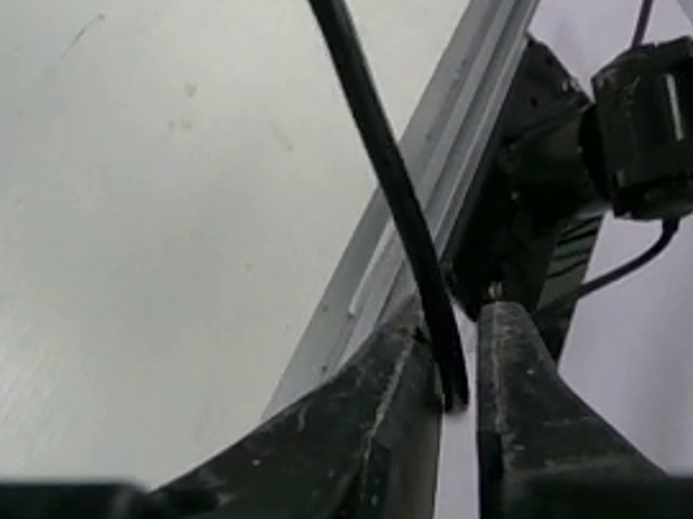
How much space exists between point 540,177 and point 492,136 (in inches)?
1.65

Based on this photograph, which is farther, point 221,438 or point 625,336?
point 625,336

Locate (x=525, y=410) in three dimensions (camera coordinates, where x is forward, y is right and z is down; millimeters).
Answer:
(98, 18, 15)

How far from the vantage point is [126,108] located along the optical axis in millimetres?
431

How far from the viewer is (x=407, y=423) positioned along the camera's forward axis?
119 millimetres

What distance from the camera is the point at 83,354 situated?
395 millimetres

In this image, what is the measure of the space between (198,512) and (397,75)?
490 mm

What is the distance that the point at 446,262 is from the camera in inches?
21.23

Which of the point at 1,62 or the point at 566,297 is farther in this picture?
the point at 566,297

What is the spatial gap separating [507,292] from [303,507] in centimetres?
49.1

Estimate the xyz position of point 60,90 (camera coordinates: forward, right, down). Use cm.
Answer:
(41.2, -11.1, -6.7)

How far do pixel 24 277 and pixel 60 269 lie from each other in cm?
1.4

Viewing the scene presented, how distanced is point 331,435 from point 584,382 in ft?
1.769

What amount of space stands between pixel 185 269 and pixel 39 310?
6.5 cm

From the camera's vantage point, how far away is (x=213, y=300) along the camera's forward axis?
0.439 m

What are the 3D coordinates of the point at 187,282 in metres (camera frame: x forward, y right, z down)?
(0.432, -0.064, 0.009)

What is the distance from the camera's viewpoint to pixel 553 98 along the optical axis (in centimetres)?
63.3

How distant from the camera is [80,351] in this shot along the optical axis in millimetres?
395

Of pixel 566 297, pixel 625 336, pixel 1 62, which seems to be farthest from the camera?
pixel 625 336

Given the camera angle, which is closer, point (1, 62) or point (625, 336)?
point (1, 62)

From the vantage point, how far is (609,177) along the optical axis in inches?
20.16

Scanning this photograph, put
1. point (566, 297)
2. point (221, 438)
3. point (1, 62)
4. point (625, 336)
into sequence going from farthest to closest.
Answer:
point (625, 336)
point (566, 297)
point (221, 438)
point (1, 62)

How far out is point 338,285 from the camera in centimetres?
48.8
